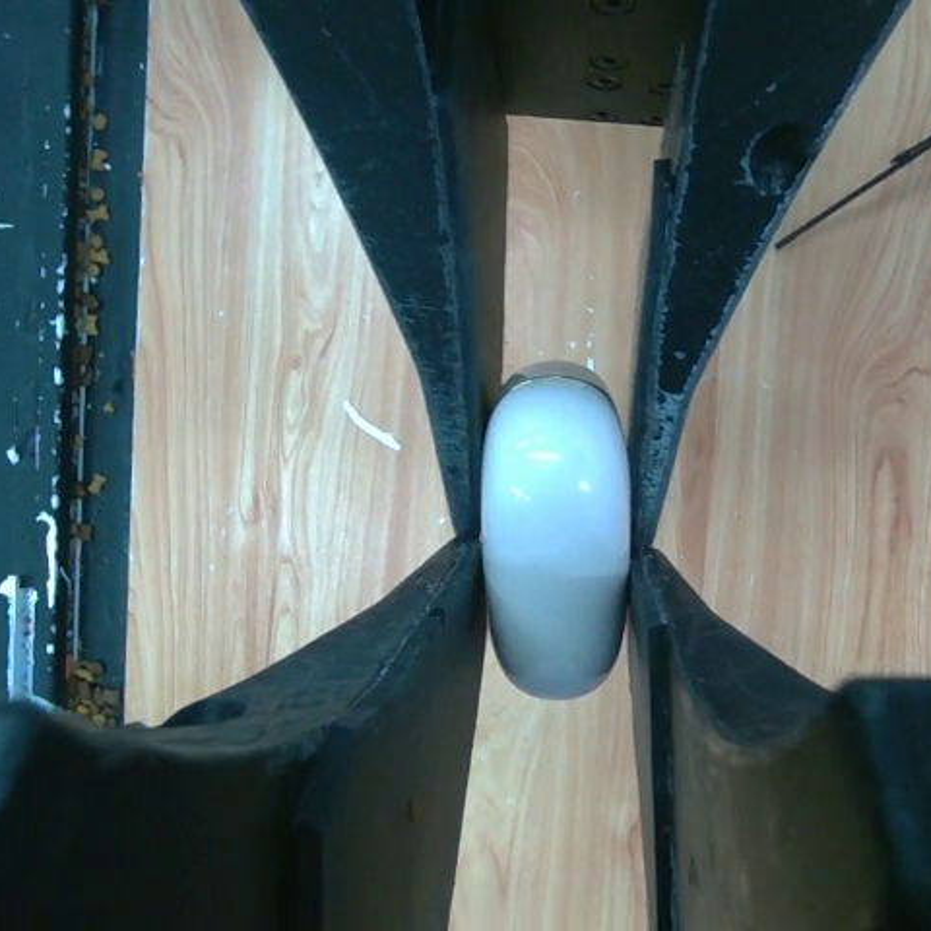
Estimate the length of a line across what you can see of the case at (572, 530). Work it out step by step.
True span ≈ 2.1 cm
Edge pixels: (481, 530), (629, 530)
Span in the image = 629 - 481 = 148 px
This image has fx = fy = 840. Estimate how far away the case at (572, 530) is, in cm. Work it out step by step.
Depth = focal length · true span / span in the image = 840 · 2.1 / 148 = 11.9 cm
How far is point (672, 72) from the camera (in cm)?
13.1
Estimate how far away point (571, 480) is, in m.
0.118
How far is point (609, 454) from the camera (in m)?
0.120
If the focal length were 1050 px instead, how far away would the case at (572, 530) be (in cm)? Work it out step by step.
Depth = focal length · true span / span in the image = 1050 · 2.1 / 148 = 14.9 cm
